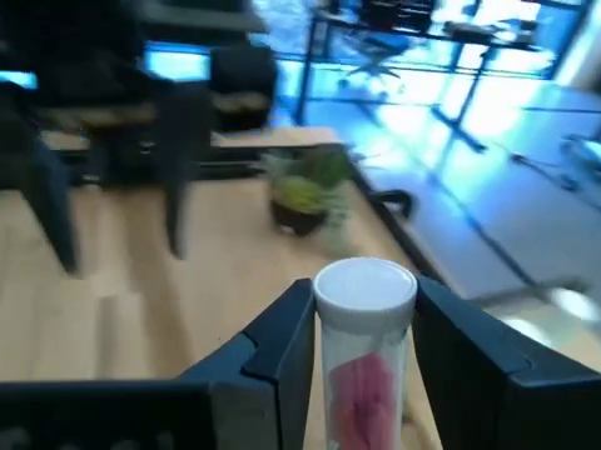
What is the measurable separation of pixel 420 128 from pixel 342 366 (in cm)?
339.6

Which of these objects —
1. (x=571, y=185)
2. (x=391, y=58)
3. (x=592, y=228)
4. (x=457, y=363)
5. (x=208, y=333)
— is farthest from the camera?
(x=391, y=58)

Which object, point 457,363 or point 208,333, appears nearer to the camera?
point 457,363

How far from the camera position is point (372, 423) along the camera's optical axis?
10.6 cm

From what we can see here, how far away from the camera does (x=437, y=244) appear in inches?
83.26

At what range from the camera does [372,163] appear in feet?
8.835

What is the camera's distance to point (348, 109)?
330.9cm

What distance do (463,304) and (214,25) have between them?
959 mm

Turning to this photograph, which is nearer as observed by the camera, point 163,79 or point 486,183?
point 163,79

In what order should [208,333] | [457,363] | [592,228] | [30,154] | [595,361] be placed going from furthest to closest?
[592,228]
[208,333]
[595,361]
[30,154]
[457,363]

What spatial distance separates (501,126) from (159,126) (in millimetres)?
3868

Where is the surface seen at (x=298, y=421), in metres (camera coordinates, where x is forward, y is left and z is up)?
(0.080, 0.000, -0.039)

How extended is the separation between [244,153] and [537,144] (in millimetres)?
3408

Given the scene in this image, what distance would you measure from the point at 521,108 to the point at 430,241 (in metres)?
2.792

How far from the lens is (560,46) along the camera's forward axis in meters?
4.426

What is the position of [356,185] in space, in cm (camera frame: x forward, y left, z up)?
(73.1, -10.2, 7.1)

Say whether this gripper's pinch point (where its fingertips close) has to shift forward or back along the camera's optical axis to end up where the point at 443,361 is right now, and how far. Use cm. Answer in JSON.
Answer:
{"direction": "back", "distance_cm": 2.9}

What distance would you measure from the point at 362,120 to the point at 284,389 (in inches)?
128.83

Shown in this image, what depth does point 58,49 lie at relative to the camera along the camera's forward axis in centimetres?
20.5

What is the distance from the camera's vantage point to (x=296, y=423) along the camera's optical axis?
7.7cm

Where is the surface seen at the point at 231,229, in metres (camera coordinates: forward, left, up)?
(0.591, 0.098, -0.006)

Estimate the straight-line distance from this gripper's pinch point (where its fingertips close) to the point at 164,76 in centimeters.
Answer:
18.4

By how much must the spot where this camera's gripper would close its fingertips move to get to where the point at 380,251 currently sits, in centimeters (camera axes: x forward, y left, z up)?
(49.6, -10.2, -2.2)

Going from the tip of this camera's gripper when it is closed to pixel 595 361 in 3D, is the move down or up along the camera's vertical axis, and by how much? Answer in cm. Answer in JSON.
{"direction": "down", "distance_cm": 9.3}

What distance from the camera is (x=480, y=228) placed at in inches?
89.51

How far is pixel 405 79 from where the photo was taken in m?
3.902

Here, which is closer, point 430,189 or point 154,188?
point 154,188
